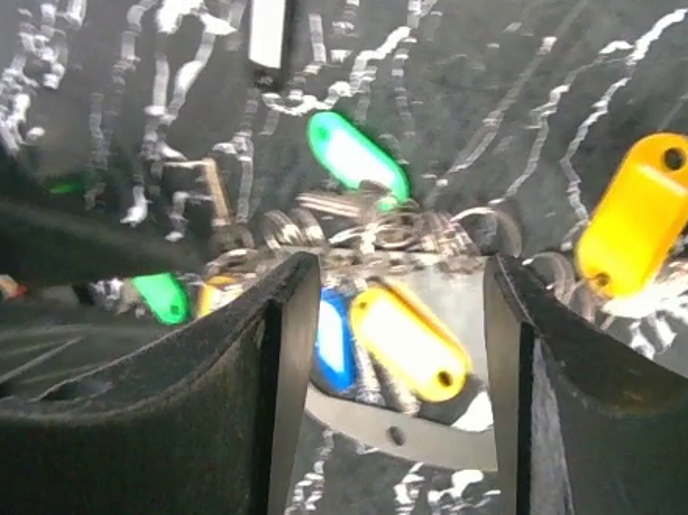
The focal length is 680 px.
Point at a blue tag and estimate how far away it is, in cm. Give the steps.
Position in the image: (333, 350)
Edge pixels: (329, 289), (338, 390)
Apparent size = √((338 - 329)² + (390 - 289)²) = 101 px
Real size ≈ 4.2 cm
Distance = focal length · real size / apparent size = 680 · 4.2 / 101 = 28.3 cm
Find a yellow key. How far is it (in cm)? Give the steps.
Position in the image: (654, 194)
Edge pixels: (597, 289), (687, 137)
Apparent size = √((687 - 597)² + (289 - 137)²) = 177 px
Real size ≈ 4.8 cm
Distance = focal length · real size / apparent size = 680 · 4.8 / 177 = 18.4 cm
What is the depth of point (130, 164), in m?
0.350
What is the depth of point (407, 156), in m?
0.232
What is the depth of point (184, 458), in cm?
6.3
